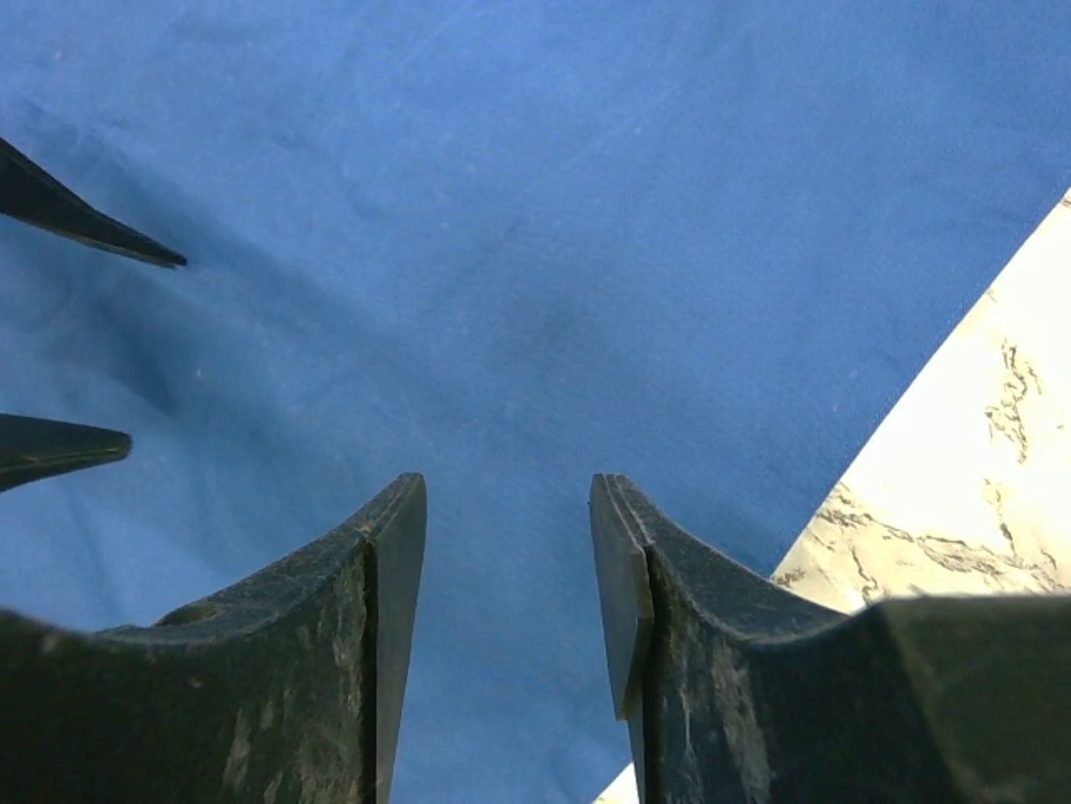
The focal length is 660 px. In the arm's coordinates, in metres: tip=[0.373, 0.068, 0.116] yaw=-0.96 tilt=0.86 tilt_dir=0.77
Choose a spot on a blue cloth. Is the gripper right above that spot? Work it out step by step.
Blue cloth: pixel (514, 250)
Spot straight below the gripper: (561, 446)
Error right in the image ~ -0.016 m
Error up in the image ~ 0.071 m
Image right, in the arm's axes = (cos(yaw), sin(yaw)) = (cos(-0.96), sin(-0.96)) = (0.574, -0.819)
Image up, in the arm's axes = (-sin(yaw), cos(yaw)) = (0.819, 0.574)
Move = error right * image right + error up * image up = -0.016 * (0.574, -0.819) + 0.071 * (0.819, 0.574) = (0.049, 0.054) m
Goal = tip + move = (0.373, 0.068) + (0.049, 0.054) = (0.422, 0.122) m
Distance to move = sqrt(0.049**2 + 0.054**2) = 0.073 m
Lined up (within 0.02 m)? 0.073 >= 0.02, so no
